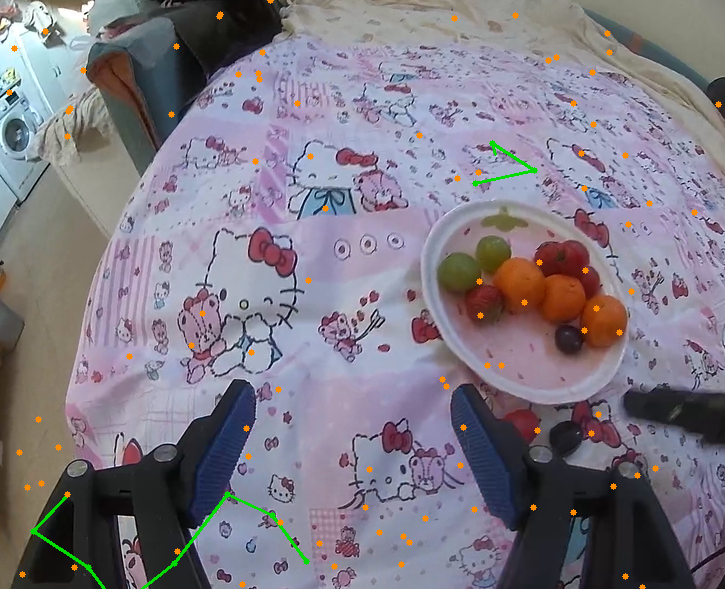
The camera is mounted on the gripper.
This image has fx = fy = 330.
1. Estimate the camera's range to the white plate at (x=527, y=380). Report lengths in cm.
21.8
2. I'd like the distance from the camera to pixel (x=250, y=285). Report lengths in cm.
24.6
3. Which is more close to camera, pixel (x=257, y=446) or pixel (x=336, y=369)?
pixel (x=257, y=446)
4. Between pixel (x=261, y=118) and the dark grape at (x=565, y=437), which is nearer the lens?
dark grape at (x=565, y=437)
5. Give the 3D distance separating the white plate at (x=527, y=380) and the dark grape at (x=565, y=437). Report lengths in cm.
5.3
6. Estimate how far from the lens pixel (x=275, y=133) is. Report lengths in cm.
34.3
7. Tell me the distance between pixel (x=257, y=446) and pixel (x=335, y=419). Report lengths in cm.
5.2
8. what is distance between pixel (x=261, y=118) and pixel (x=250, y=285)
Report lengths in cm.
23.8
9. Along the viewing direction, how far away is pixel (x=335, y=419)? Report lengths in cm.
19.5
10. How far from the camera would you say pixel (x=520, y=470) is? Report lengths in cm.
6.6
